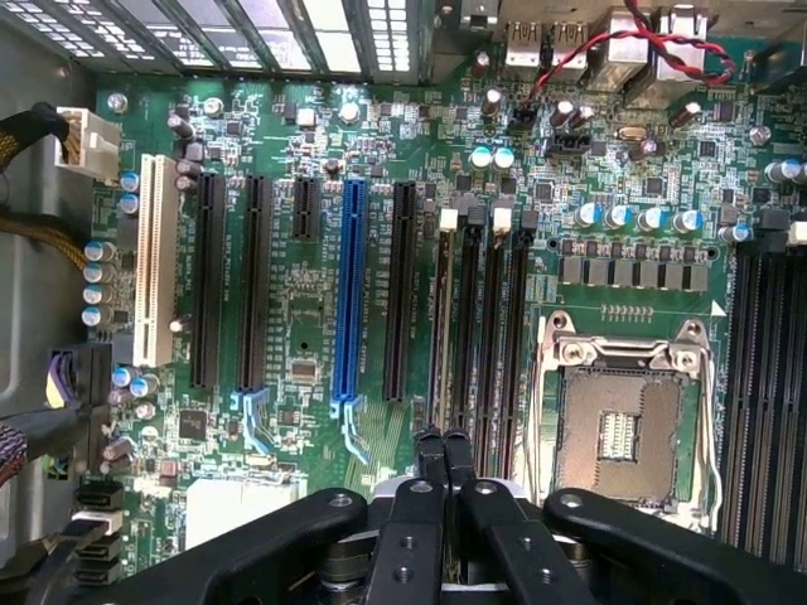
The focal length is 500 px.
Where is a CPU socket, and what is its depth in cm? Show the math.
Location: (617, 427)
Opposite edges: (533, 395), (714, 427)
Apparent span = √((714 − 533)² + (427 − 395)²) = 184 px
Actual span ≈ 7.5 cm
Distance = focal length × actual span / apparent span = 500 × 7.5 / 184 = 20.4 cm
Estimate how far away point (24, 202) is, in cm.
19.1
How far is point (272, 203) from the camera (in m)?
0.210
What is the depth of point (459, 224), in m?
0.204
